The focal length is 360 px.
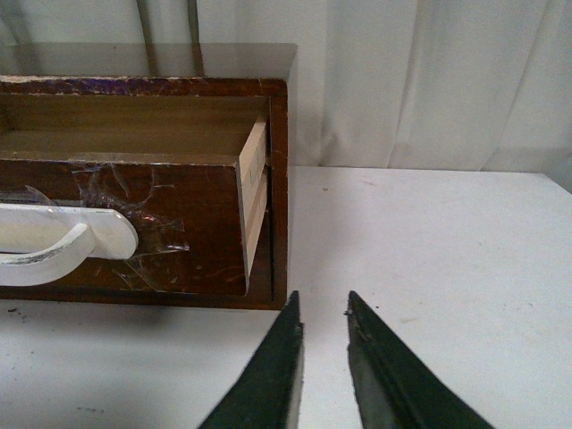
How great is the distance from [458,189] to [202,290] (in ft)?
1.671

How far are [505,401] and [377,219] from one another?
0.271 m

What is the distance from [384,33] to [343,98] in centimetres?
10.8

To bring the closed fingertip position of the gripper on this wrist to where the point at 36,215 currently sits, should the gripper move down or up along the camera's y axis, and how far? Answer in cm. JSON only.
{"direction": "up", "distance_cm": 2.4}

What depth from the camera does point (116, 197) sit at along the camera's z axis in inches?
6.38

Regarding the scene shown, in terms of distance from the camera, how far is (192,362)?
0.962 ft

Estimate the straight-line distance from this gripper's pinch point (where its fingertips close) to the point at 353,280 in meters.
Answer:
0.301

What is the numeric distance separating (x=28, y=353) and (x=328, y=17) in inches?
20.83

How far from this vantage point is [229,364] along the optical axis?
0.293 meters

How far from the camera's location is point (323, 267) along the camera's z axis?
40.8 cm

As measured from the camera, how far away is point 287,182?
0.268m

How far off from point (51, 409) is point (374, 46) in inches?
21.95

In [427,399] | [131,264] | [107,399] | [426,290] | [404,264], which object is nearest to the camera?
[427,399]

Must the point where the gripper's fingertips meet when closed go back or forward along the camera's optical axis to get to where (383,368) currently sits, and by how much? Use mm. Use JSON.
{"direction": "back", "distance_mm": 29}

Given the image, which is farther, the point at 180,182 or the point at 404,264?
the point at 404,264

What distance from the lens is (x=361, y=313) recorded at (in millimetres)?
89

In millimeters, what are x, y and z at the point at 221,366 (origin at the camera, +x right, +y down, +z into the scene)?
(-53, 121, 290)

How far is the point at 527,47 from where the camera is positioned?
50.7 cm

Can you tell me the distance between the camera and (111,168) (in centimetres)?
15.5

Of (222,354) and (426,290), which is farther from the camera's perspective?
(426,290)

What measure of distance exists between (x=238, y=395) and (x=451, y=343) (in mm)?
309

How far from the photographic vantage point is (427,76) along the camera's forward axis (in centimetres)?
53.6

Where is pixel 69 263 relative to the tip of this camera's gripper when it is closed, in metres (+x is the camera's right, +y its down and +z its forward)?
(-0.104, -0.003, 0.056)

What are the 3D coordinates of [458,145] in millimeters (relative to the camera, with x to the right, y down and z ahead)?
(294, -125, 603)

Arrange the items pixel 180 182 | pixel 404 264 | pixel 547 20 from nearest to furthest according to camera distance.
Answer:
1. pixel 180 182
2. pixel 404 264
3. pixel 547 20

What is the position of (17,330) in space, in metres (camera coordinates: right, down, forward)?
(-0.246, 0.102, 0.322)
